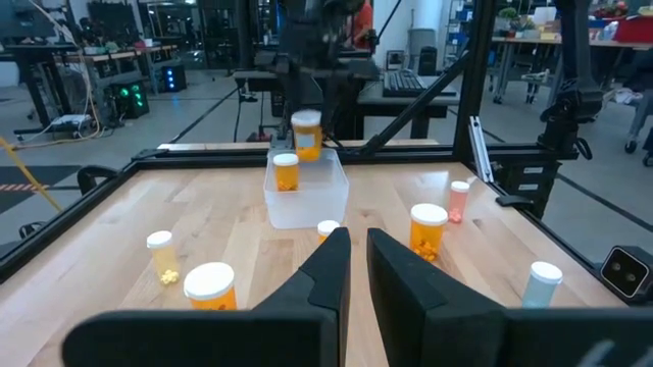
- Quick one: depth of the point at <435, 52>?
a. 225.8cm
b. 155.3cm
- a
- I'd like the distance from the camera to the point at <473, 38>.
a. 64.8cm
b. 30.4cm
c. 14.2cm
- a
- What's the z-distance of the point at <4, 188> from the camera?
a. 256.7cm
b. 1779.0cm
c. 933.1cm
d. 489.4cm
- a
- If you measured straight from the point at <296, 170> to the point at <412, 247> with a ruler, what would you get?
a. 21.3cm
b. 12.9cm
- a
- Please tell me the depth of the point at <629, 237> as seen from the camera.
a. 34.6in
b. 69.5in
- b
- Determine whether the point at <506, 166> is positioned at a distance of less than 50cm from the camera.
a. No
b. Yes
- a
